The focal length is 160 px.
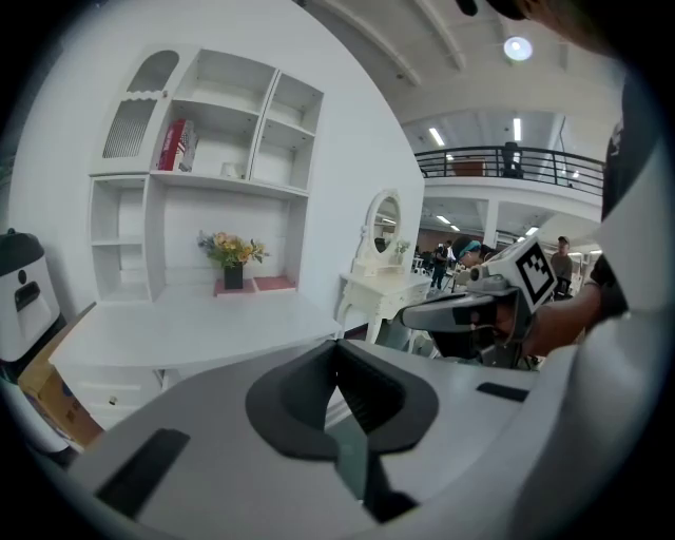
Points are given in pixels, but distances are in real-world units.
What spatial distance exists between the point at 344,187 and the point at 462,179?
12.308ft

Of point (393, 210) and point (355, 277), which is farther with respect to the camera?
point (393, 210)

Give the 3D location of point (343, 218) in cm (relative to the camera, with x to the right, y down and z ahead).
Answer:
(6.0, -38.8, 125.4)

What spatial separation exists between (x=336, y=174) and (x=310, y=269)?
2.462ft

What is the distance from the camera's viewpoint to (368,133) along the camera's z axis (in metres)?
1.190

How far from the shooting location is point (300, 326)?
55.0 centimetres

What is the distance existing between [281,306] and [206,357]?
376 mm

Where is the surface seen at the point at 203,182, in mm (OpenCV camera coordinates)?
(-595, -376, 540)

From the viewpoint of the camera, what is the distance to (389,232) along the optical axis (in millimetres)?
1725

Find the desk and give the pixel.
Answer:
(191, 327)

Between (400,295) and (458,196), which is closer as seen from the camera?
(400,295)

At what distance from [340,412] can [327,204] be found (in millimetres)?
1167

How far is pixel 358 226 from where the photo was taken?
1376 mm

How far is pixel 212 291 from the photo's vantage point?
66.1 cm

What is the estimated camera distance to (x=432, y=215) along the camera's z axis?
480.2cm

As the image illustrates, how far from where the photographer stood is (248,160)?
54.8 centimetres

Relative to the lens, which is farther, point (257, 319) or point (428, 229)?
point (428, 229)

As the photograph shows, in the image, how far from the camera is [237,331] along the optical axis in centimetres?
44.8
